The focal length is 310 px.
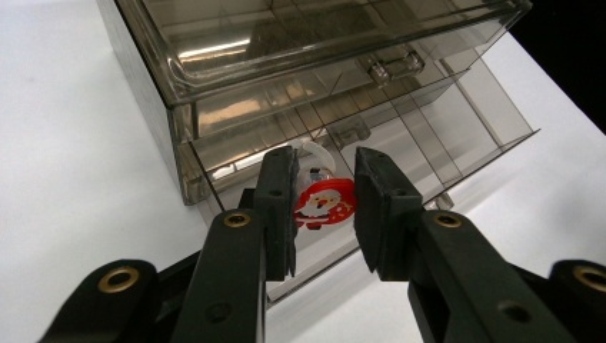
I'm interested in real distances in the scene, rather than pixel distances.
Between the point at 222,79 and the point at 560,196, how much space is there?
1.067ft

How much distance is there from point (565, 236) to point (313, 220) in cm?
27.1

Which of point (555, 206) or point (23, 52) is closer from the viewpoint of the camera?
point (23, 52)

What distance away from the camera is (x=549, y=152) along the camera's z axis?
12.11 inches

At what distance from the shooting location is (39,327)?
0.147m

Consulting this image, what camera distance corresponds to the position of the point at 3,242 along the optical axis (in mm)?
158

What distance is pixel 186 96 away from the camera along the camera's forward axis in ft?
0.335

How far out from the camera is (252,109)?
132 mm

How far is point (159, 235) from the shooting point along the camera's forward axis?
179mm

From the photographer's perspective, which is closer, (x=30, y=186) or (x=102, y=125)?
(x=30, y=186)

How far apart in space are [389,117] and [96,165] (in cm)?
21.0

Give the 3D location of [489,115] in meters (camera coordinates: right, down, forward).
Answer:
(0.143, -0.044, 0.237)

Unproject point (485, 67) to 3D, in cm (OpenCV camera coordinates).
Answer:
(13.6, -7.7, 22.9)

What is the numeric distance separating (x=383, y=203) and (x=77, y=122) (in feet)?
0.661

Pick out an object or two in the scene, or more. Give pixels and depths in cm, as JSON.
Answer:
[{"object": "red Santa ornament", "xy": [325, 205], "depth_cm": 10.9}]

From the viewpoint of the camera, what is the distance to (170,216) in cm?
18.4

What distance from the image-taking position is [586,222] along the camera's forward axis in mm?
280
